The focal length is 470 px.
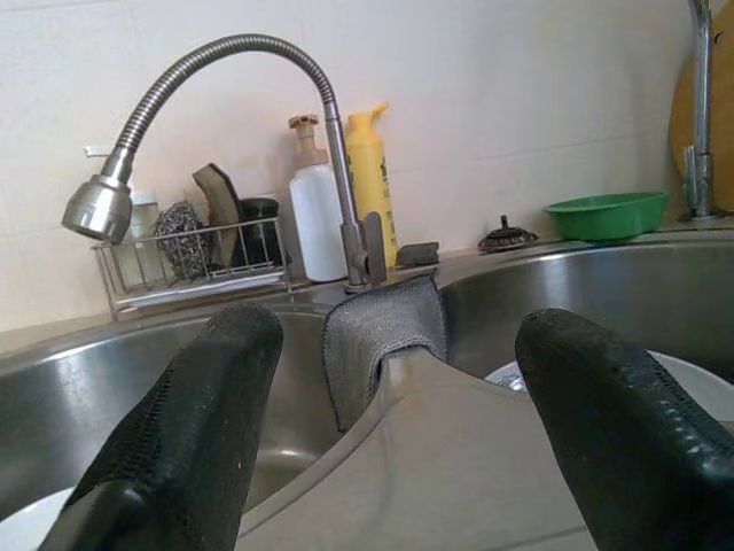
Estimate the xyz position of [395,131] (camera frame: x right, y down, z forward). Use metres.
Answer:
(0.034, -0.184, 0.593)

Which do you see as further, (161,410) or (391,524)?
(391,524)

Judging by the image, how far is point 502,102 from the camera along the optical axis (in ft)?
1.996

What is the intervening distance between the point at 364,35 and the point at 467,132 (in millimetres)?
177

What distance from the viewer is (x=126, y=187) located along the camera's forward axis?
1.137 ft

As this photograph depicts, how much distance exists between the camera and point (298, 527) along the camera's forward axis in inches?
6.06

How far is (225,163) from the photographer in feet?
1.907

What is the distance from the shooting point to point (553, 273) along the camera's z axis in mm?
524

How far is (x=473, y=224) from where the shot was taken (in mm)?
630

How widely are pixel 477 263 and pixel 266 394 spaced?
1.574 feet

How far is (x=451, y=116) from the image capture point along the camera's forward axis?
1.973 ft

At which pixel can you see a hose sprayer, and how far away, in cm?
(101, 207), 33.0 cm

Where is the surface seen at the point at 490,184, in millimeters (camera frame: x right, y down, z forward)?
(162, -123, 622)

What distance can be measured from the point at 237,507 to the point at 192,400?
23 mm

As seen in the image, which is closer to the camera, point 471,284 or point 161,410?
point 161,410

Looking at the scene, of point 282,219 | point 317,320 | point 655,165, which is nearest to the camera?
point 317,320

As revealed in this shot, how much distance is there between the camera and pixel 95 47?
54.1 cm

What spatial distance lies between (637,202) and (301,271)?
39.3cm
